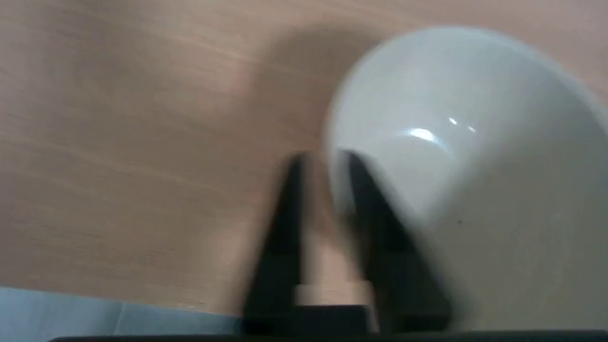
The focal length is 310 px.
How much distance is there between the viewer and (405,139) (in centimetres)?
16.1

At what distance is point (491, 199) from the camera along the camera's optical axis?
0.524 feet

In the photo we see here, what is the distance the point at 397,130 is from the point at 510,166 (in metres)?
0.06

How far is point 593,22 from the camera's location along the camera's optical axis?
26.2cm

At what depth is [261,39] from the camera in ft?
0.56

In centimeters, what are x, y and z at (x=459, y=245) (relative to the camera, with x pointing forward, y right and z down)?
(16.0, 8.2, 3.7)

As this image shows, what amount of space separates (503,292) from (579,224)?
0.04 m

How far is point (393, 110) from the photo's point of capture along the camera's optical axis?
15.0cm

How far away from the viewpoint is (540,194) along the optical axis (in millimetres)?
145

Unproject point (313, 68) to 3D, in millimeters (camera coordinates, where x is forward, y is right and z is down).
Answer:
(176, 7, -60)

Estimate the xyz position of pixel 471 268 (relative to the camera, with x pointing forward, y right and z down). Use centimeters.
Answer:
(15.2, 8.5, 4.7)

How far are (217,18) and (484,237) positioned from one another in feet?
0.60

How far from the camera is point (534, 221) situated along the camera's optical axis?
0.479 ft

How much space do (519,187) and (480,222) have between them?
0.083 feet

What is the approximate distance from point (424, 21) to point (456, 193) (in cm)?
12.1

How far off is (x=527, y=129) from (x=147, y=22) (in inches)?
7.89

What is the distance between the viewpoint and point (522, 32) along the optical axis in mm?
233

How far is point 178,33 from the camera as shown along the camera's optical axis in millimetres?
167
